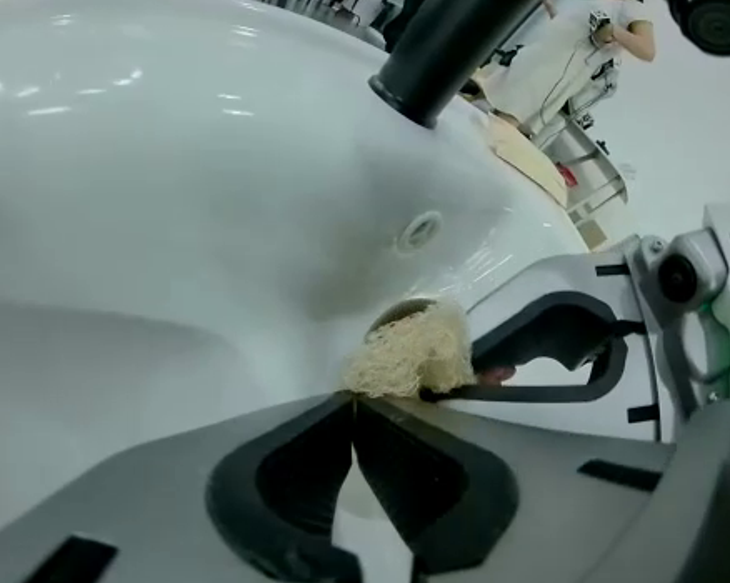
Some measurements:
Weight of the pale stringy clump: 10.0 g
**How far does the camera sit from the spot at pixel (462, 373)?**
Approx. 10.7 cm.

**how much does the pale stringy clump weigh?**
It weighs 10.0 g.

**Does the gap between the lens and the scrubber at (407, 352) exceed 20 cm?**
No.

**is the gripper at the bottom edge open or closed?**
Its fingertips are closed together.

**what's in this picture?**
A shiny white basin with a pale, stringy scrubber-like clump at the tips of a gripper, a second gripper to the right, a black cylinder at the top and a person in the background.

